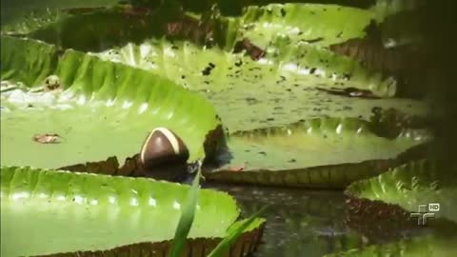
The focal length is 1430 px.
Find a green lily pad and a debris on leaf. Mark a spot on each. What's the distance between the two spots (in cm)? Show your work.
Green lily pad: pixel (234, 70), depth ~ 437.6 cm
Debris on leaf: pixel (349, 92), depth ~ 429.6 cm
Offset in the image plane ~ 35.3 cm
Depth offset = 437.6 - 429.6 = 8.0 cm
Distance = sqrt(offset in the image plane**2 + depth offset**2) = sqrt(35.3**2 + 8.0**2) = 36.2 cm
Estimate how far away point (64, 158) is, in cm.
372.5
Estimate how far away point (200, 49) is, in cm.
445.6
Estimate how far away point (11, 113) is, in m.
4.054
